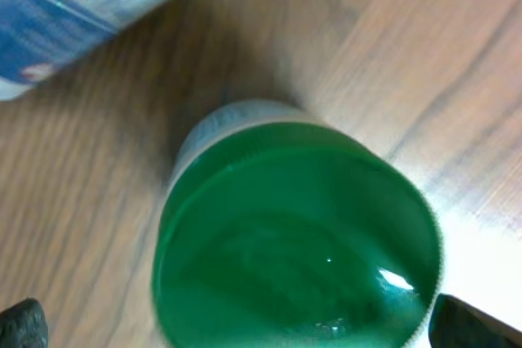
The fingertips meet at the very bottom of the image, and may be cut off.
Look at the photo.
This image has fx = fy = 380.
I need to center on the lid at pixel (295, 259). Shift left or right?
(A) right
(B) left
(A)

